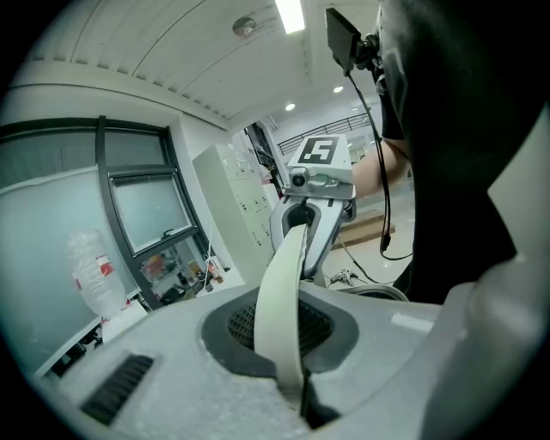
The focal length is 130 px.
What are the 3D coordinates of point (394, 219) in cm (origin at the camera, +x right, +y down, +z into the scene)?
(196.6, 2.4, 170.2)

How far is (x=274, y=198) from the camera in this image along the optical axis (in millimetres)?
2340

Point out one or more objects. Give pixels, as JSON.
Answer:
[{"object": "handle", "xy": [283, 301]}]

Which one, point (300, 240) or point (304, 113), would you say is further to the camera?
point (304, 113)

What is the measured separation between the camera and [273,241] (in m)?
0.15

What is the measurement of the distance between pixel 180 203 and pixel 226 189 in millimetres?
709

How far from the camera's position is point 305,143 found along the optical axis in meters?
0.20

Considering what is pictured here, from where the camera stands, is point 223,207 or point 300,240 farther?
point 223,207

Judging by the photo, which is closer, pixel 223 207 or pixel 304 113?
pixel 223 207

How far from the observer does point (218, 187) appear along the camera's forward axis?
1337 mm

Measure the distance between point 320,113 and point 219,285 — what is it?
266.93 inches

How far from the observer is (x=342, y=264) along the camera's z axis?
1.46 meters

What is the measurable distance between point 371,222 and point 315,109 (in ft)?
18.25

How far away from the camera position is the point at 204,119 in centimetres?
168.8

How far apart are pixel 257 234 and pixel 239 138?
2658mm

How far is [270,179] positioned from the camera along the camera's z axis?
9.526ft

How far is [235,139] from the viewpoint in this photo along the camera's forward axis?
2.71 m

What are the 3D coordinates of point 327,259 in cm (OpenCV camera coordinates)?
(71.2, 57.4, 166.2)
